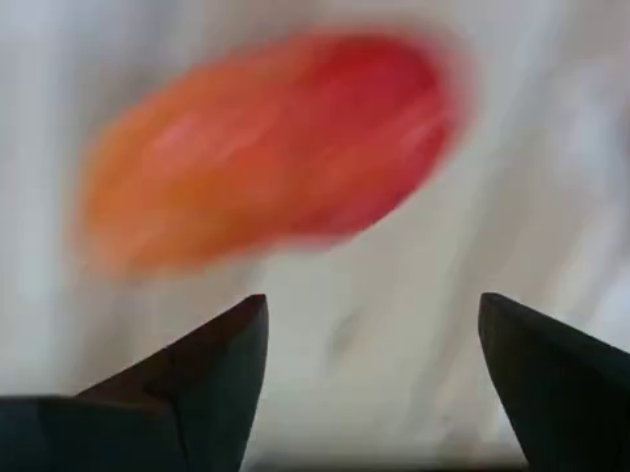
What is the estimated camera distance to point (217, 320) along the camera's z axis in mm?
91

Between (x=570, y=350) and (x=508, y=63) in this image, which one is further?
(x=508, y=63)

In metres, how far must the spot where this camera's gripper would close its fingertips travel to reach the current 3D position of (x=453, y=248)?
0.103

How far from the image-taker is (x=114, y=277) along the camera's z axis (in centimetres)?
17.7

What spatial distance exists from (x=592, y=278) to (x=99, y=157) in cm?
23.9

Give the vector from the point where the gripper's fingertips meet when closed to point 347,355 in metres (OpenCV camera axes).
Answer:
(0.001, 0.042, 0.109)

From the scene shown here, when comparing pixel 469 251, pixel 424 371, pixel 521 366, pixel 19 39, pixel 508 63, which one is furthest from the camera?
pixel 424 371

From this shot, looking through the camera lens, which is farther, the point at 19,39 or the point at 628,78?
the point at 628,78

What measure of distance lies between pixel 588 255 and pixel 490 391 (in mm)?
99

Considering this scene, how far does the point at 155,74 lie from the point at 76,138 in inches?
1.42

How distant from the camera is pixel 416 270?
20.0 cm

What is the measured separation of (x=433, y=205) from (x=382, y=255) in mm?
32

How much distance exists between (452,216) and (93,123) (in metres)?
0.147

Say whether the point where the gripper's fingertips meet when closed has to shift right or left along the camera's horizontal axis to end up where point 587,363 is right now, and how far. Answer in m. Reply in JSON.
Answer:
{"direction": "right", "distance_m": 0.029}

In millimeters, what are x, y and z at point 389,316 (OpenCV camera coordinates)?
(37, 40, 210)

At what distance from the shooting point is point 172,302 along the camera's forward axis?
187 mm

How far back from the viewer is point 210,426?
0.071 metres

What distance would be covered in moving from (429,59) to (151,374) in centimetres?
13.7

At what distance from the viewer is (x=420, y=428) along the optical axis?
25.5cm

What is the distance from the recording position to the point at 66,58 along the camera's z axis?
0.140m

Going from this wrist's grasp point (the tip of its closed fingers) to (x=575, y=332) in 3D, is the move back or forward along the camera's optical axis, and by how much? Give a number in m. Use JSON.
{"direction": "back", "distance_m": 0.029}

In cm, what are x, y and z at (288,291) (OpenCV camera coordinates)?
(-1.2, 2.5, 19.4)

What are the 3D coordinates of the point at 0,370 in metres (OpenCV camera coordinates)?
(-0.137, 0.059, 0.190)

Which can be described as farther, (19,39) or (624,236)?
(624,236)

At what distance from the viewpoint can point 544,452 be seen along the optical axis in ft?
0.253

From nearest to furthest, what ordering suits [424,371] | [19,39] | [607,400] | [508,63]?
[607,400] → [19,39] → [508,63] → [424,371]

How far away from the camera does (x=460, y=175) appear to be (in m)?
0.181
